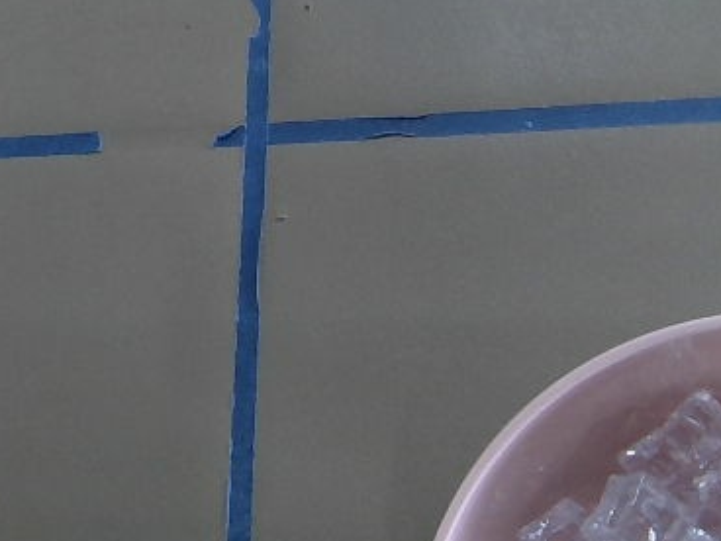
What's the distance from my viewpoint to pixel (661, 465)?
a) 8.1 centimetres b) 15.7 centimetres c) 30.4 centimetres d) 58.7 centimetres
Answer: c
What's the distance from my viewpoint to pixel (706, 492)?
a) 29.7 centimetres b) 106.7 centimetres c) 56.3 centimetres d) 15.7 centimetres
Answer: a
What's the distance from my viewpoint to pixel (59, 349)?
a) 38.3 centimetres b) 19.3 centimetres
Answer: a
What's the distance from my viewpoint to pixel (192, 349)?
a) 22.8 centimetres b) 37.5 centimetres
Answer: b
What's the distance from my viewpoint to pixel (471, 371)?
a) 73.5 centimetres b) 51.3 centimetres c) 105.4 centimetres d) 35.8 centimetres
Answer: d
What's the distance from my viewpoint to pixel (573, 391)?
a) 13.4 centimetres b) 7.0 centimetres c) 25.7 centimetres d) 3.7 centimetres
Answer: c
